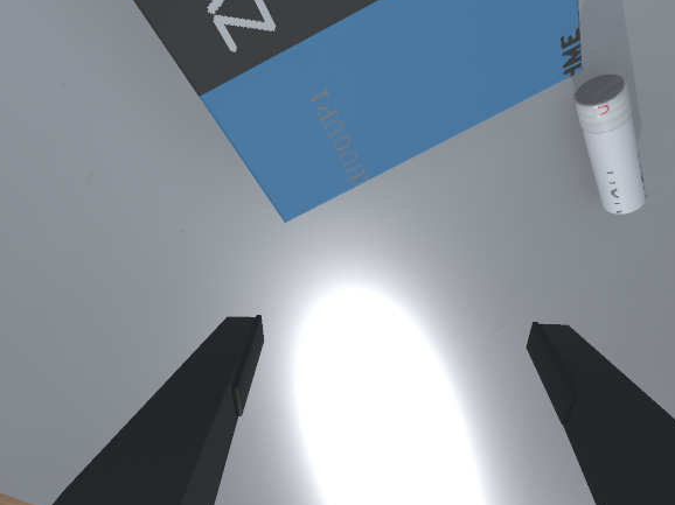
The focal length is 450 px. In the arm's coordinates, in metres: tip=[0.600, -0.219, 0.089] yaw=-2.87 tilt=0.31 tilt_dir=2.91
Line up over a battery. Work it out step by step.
Battery: at (611, 141)
Where the gripper would land: (333, 187)
Error right in the picture: about 0.109 m
Error up in the picture: about 0.016 m
Picture right, in the arm's axes = (cos(yaw), sin(yaw)) = (cos(-2.87), sin(-2.87)) = (-0.963, -0.268)
Picture up, in the arm's axes = (-sin(yaw), cos(yaw)) = (0.268, -0.963)
Move = error right * picture right + error up * picture up = 0.109 * (-0.963, -0.268) + 0.016 * (0.268, -0.963) = (-0.101, -0.045) m
New position = tip + move = (0.600, -0.219) + (-0.101, -0.045) = (0.499, -0.264) m
Distance to move = sqrt((-0.101)^2 + (-0.045)^2) = 0.111 m
Lined up before moving (within 0.02 m)? 0.111 >= 0.02, so no
